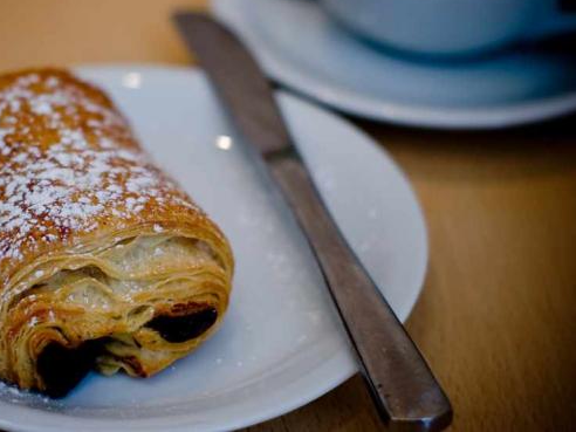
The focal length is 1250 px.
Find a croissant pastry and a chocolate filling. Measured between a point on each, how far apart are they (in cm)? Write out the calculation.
Croissant pastry: pixel (55, 233), depth ~ 32.0 cm
Chocolate filling: pixel (184, 326), depth ~ 33.1 cm
Offset across the image ~ 4.2 cm
Depth offset = 33.1 - 32.0 = 1.1 cm
Straight-line distance = sqrt(offset across the image**2 + depth offset**2) = sqrt(4.2**2 + 1.1**2) = 4.3 cm
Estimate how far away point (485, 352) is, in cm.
35.3
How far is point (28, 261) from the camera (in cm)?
31.5
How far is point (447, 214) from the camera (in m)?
0.41
